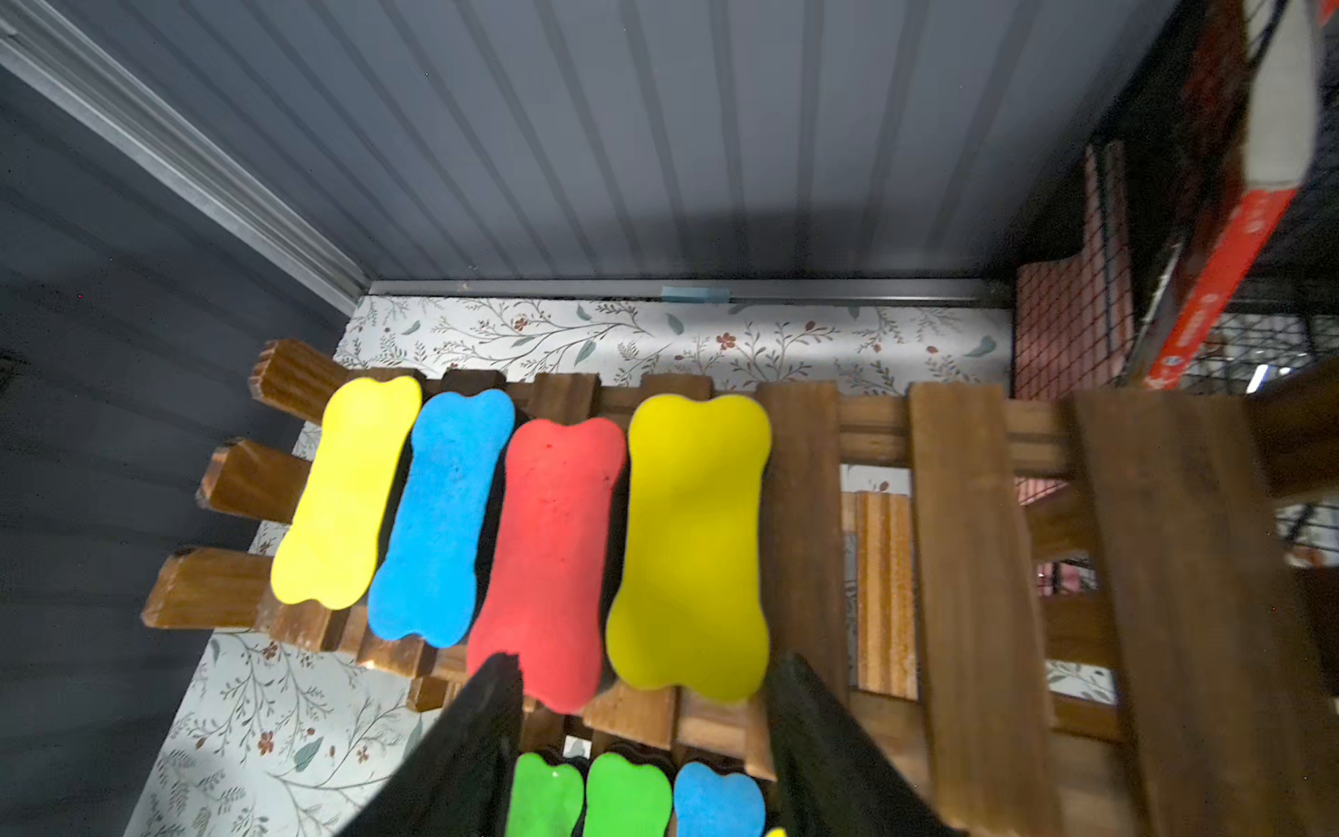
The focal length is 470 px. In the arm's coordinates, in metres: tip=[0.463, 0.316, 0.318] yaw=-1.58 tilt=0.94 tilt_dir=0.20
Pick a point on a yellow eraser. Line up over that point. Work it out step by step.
Yellow eraser: pixel (688, 542)
Where the gripper would land: (667, 675)
Error right in the image ≈ 0.006 m
Error up in the image ≈ 0.028 m
Image right, in the arm's axes = (cos(yaw), sin(yaw)) = (cos(-1.58), sin(-1.58)) = (-0.009, -1.000)
Image up, in the arm's axes = (-sin(yaw), cos(yaw)) = (1.000, -0.009)
Move = error right × image right + error up × image up = 0.006 × (-0.009, -1.000) + 0.028 × (1.000, -0.009) = (0.028, -0.006) m
Goal = tip + move = (0.463, 0.316) + (0.028, -0.006) = (0.491, 0.310) m
Distance to move = √(0.028² + (-0.006)²) = 0.029 m
Lined up before the move (within 0.02 m)? 0.029 ≥ 0.02, so no
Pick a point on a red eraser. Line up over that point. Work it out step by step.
Red eraser: pixel (552, 559)
Where the gripper would land: (667, 675)
Error right in the image ≈ -0.031 m
Error up in the image ≈ 0.025 m
Image right, in the arm's axes = (cos(yaw), sin(yaw)) = (cos(-1.58), sin(-1.58)) = (-0.009, -1.000)
Image up, in the arm's axes = (-sin(yaw), cos(yaw)) = (1.000, -0.009)
Move = error right × image right + error up × image up = -0.031 × (-0.009, -1.000) + 0.025 × (1.000, -0.009) = (0.025, 0.031) m
Goal = tip + move = (0.463, 0.316) + (0.025, 0.031) = (0.488, 0.347) m
Distance to move = √(0.025² + 0.031²) = 0.040 m
Lined up before the move (within 0.02 m)? 0.040 ≥ 0.02, so no
